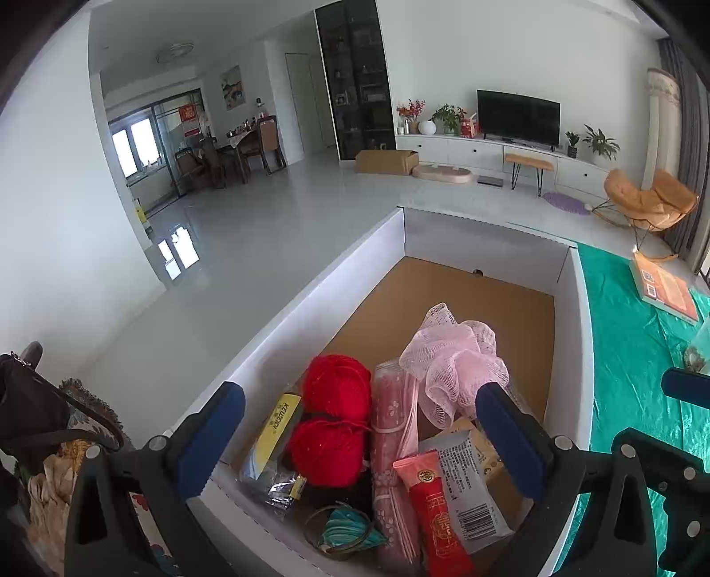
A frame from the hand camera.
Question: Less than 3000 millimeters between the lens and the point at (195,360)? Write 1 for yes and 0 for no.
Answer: 1

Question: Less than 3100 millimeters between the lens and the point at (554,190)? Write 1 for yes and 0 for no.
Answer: 1

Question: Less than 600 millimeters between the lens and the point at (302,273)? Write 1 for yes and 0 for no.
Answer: 0

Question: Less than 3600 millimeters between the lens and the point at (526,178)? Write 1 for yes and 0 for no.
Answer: 1

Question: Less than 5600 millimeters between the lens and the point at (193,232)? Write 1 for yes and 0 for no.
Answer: 1

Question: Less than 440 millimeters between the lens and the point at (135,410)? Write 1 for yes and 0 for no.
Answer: 0

